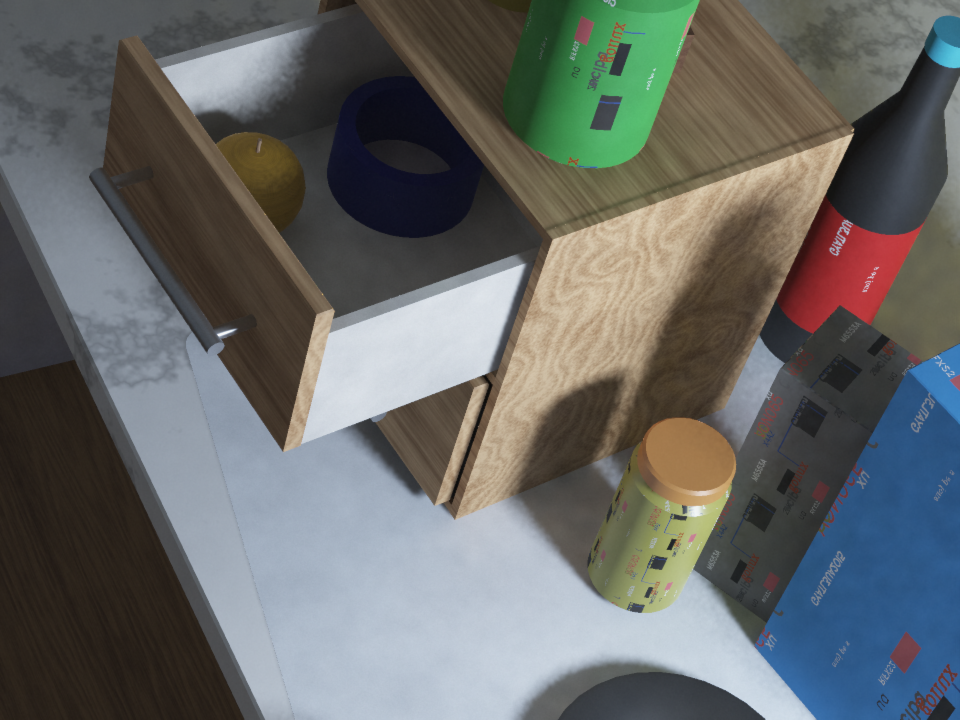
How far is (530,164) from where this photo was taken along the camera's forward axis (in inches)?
53.27

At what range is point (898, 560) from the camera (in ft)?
4.466

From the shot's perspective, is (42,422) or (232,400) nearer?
(232,400)

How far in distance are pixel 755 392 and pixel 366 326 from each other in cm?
44.0

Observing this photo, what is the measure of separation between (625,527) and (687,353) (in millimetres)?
143

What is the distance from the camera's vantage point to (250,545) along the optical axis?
1.479 meters

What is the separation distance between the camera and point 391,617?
146.7cm

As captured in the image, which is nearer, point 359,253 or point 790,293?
point 359,253

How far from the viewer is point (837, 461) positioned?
4.596ft

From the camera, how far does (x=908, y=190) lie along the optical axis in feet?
5.035

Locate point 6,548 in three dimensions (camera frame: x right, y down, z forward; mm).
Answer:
(-460, 183, 2258)

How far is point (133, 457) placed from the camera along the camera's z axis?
151.1 cm

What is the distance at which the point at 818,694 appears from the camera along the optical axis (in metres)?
1.473

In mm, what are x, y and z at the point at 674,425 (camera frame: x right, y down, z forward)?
(120, 41, 1438)

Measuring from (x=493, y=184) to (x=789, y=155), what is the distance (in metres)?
0.211

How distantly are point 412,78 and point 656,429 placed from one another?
28.0 centimetres

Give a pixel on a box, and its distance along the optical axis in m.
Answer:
(800, 457), 1.418 m

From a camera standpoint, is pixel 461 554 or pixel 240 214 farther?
pixel 461 554
